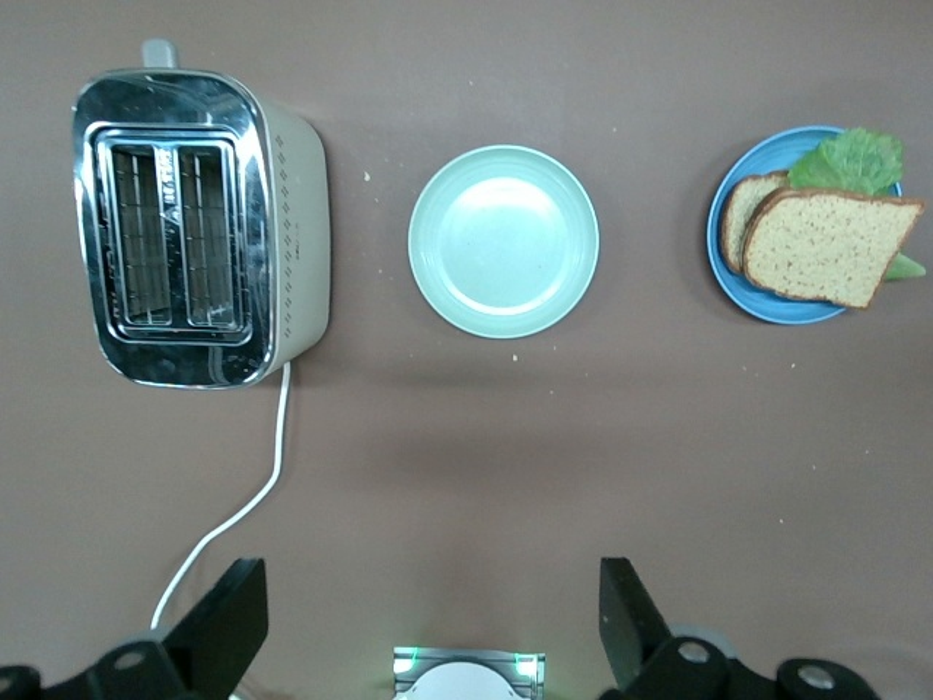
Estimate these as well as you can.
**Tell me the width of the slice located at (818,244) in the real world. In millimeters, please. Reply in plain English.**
140 mm or so.

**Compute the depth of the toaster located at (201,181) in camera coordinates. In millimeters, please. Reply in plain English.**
The camera is 462 mm from the toaster located at (201,181).

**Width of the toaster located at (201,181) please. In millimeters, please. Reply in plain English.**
About 217 mm, judging by the image.

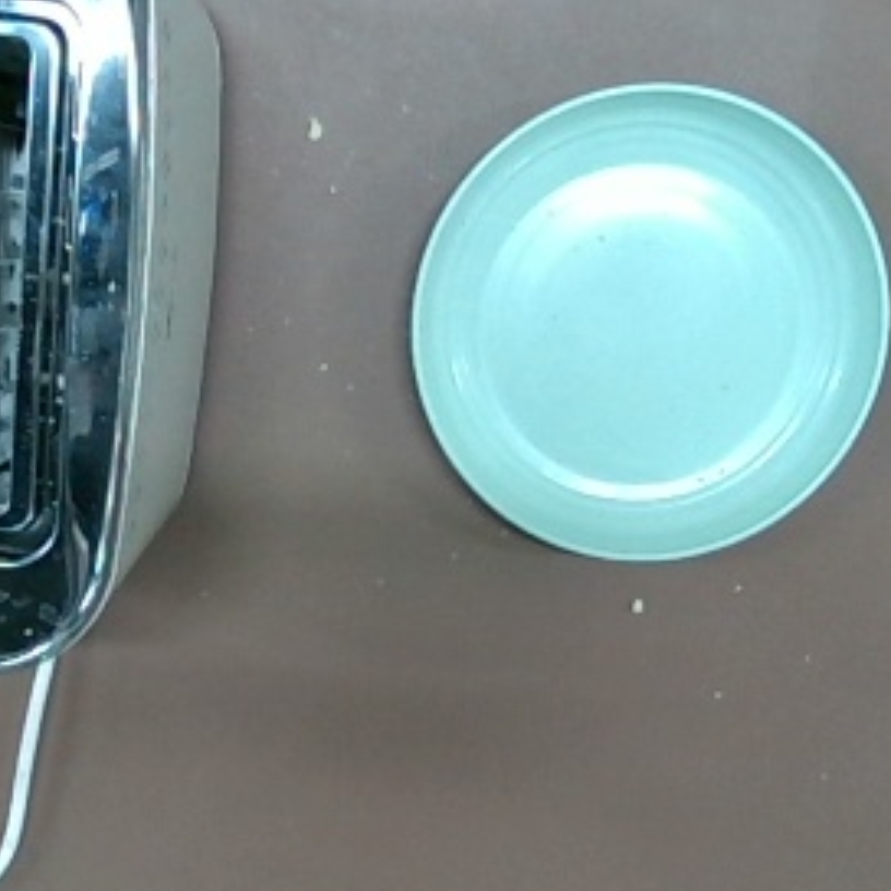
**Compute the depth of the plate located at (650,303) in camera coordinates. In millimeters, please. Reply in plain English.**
The camera is 543 mm from the plate located at (650,303).

